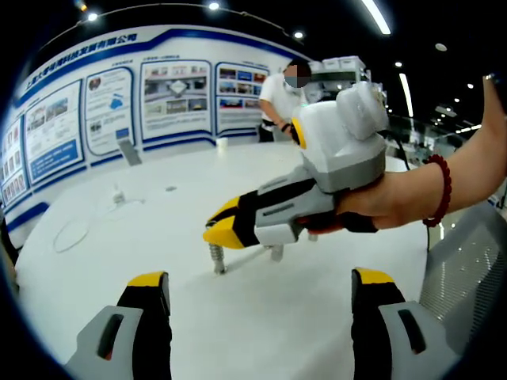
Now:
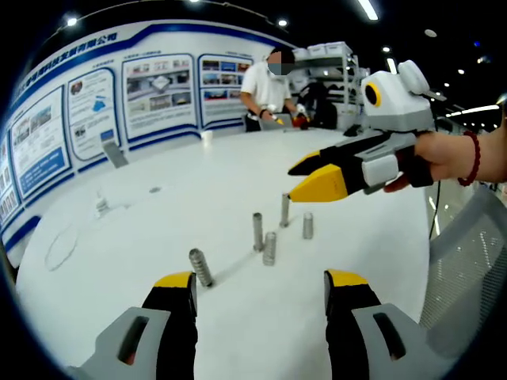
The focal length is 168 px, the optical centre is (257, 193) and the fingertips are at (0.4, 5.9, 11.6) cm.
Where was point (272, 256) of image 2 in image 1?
[280, 252]
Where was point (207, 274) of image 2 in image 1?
[221, 260]
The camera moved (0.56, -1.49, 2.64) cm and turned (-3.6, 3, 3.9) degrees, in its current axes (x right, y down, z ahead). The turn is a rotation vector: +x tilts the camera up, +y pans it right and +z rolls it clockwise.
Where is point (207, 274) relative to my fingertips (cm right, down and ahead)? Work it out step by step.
Same point in image 1: (221, 260)
Lens distortion: too large to triangulate
Depth by eye ≈ 16.5 cm
Right of the camera ≈ -5.5 cm
Down from the camera ≈ 8.9 cm
Offset = (right, down, depth) - fingertips = (-5.5, 8.9, 16.5) - (0.4, 5.9, 11.6) = (-5.9, 3.0, 4.9) cm
Would closing now pinch that exact spot? no
